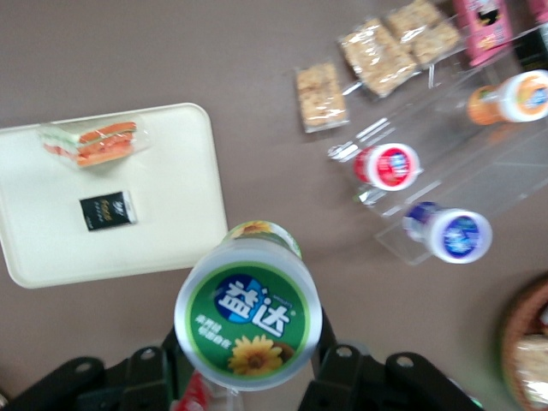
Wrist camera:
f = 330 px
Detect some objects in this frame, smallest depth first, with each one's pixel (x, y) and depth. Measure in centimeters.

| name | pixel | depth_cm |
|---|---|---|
| orange gum bottle | [523, 98] | 36.6 |
| wrapped sandwich | [86, 143] | 44.9 |
| pink snack package | [487, 21] | 45.3 |
| black small box | [115, 209] | 52.2 |
| brown wicker basket | [521, 319] | 54.0 |
| white tray | [173, 185] | 54.7 |

